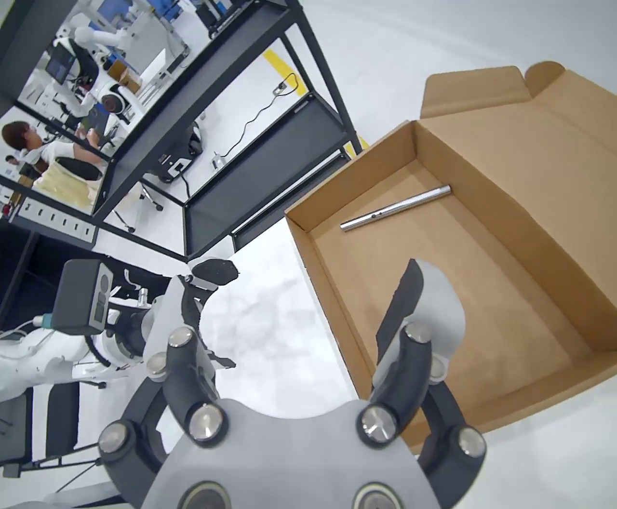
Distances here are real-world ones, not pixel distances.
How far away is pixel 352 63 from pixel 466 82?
59.41 inches

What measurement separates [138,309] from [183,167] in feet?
6.599

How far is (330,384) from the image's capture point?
303mm

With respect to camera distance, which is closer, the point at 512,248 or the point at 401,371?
the point at 401,371

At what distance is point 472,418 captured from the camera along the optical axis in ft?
0.646

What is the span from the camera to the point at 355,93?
4.311 ft

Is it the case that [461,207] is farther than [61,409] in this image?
No

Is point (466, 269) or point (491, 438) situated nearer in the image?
point (491, 438)

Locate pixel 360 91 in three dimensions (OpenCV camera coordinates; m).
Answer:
(0.330, -0.908, 1.299)

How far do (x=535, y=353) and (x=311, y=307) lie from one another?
0.264 meters

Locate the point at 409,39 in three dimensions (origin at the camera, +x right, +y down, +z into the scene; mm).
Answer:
(611, -1213, 1250)

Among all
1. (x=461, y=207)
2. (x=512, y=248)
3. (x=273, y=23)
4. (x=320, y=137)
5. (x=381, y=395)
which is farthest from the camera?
(x=320, y=137)

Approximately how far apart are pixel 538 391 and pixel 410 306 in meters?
0.218

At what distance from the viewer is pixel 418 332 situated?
2.96 inches

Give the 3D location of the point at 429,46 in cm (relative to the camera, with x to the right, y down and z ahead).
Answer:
(67.1, -107.4, 114.3)

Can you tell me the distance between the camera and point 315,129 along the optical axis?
797 mm

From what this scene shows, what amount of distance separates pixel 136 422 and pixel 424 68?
1.578 m

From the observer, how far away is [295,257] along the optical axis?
0.410 meters

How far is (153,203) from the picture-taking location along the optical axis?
6.412 ft

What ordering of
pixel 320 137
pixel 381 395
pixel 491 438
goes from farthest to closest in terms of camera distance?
pixel 320 137 > pixel 491 438 > pixel 381 395

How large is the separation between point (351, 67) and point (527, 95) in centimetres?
148.3

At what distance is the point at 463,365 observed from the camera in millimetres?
238

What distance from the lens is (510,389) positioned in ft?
0.692
